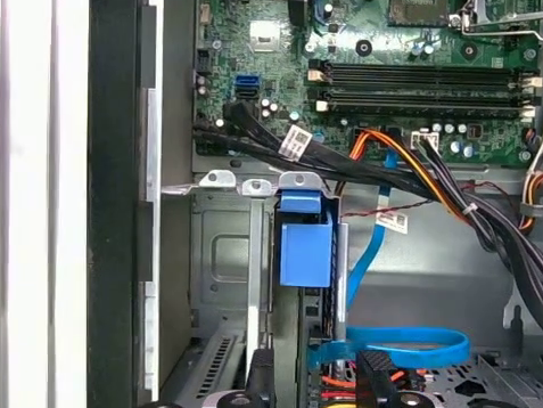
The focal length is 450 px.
### The point at (452, 377) or the point at (153, 196), which one's closer?
the point at (153, 196)

### Of the point at (434, 382) and the point at (29, 178), which sits deeper in the scene?
the point at (29, 178)

### The point at (375, 300) and the point at (21, 102): distance?
321 millimetres

